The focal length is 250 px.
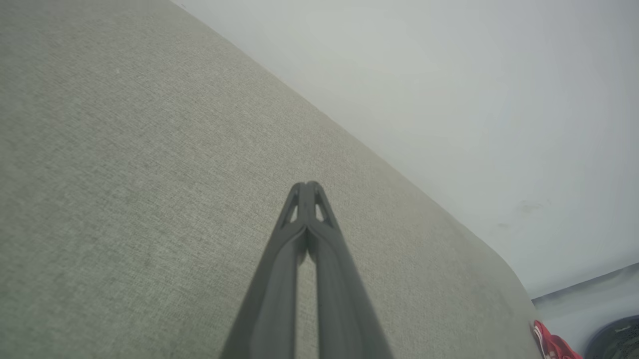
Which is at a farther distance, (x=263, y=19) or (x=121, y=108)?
(x=263, y=19)

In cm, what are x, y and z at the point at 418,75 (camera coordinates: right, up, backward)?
(23.4, 23.3, -58.4)

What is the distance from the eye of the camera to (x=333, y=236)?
7.7 cm

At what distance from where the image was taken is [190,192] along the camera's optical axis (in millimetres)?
189

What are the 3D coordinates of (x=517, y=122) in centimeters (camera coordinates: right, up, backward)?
(50.6, 12.8, -61.5)

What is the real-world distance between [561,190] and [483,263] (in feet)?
1.683

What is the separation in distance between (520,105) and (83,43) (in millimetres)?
811

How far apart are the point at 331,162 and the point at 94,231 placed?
0.251 meters

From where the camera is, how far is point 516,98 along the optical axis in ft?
1.904

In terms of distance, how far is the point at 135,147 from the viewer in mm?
183

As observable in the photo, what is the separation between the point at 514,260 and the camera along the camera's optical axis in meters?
0.910

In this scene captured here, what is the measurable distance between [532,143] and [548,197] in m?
0.224

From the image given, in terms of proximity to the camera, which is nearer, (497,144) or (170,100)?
(170,100)

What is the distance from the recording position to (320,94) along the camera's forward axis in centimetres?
63.9

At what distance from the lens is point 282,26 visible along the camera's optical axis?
0.563 m

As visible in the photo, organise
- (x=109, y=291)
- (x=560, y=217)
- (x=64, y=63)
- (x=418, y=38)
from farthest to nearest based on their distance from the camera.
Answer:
(x=560, y=217) → (x=418, y=38) → (x=64, y=63) → (x=109, y=291)

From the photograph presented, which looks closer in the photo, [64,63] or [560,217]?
[64,63]

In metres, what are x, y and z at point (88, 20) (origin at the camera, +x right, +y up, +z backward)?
(-0.241, 0.159, -0.236)

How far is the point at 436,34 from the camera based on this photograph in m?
0.529

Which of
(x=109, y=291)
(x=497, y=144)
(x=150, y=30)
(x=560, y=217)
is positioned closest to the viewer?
(x=109, y=291)

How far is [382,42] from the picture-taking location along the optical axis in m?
0.553

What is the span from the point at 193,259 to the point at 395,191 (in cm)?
31.9

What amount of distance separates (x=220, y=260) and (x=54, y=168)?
12.0cm
